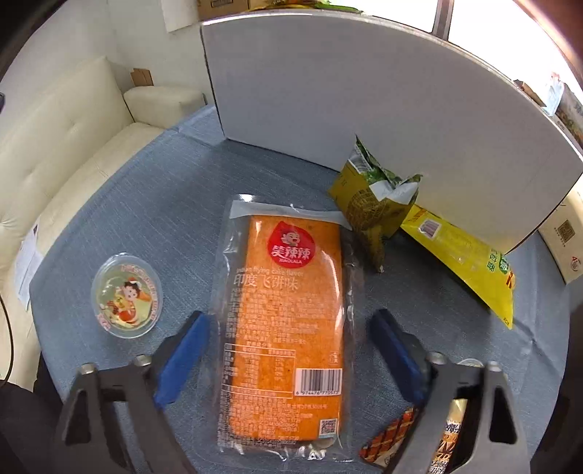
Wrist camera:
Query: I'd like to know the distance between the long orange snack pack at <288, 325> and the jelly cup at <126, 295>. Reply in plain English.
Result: Close to 9.1 cm.
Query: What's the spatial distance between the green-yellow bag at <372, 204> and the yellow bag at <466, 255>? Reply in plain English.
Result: I get 7.8 cm.
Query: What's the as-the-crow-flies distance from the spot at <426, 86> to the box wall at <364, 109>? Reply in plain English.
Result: They're about 4.4 cm apart.
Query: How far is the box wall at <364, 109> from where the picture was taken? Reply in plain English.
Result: I'd say 11.3 cm.
